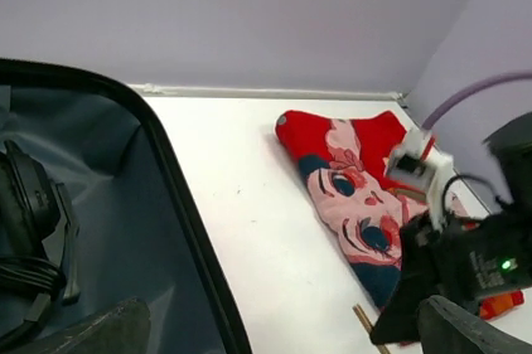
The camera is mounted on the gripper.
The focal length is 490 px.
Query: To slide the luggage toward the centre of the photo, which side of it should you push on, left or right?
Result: left
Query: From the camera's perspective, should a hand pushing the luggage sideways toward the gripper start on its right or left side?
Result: left
